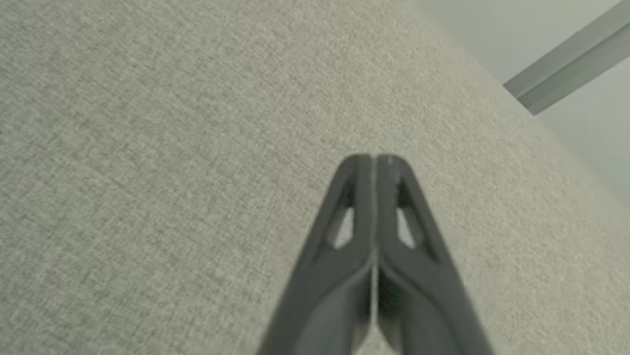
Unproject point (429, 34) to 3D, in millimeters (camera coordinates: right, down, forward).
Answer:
(80, -100, 396)

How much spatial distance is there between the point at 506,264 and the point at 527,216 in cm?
5.5

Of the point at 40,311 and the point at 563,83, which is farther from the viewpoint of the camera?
the point at 563,83

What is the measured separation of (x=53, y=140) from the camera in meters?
0.179

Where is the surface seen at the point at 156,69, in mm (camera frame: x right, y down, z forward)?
(-58, -40, 214)

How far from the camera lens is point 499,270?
28.7cm

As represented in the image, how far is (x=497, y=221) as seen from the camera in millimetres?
311

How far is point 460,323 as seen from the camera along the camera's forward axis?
0.232 ft

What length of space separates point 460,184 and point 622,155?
60.0 centimetres

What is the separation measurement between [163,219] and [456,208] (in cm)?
15.7

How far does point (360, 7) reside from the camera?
0.337m

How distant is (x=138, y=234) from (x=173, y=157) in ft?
0.107

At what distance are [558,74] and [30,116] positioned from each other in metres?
0.698

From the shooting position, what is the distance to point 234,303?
0.191 metres

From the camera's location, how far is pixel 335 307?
0.073m

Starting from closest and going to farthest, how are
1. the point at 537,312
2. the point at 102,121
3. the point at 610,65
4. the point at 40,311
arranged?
the point at 40,311, the point at 102,121, the point at 537,312, the point at 610,65

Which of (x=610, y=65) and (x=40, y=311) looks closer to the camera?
(x=40, y=311)

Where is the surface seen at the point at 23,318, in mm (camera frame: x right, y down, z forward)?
(-74, 36, 154)

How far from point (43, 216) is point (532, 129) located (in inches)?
14.23

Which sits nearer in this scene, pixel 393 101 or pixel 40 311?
pixel 40 311

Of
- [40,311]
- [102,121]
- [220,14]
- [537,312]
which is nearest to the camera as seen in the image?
[40,311]

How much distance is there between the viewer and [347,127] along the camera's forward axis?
0.268 m

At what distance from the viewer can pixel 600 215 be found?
42.0 cm
